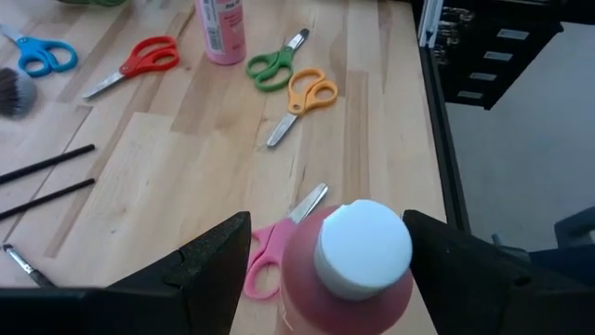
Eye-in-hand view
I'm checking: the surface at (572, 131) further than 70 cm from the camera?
Yes
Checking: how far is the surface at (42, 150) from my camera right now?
Approximately 28.4 cm
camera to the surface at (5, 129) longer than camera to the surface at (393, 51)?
No
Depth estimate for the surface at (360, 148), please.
Approximately 30.9 cm
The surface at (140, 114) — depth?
Approximately 31.4 cm
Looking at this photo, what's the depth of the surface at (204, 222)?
Approximately 25.7 cm
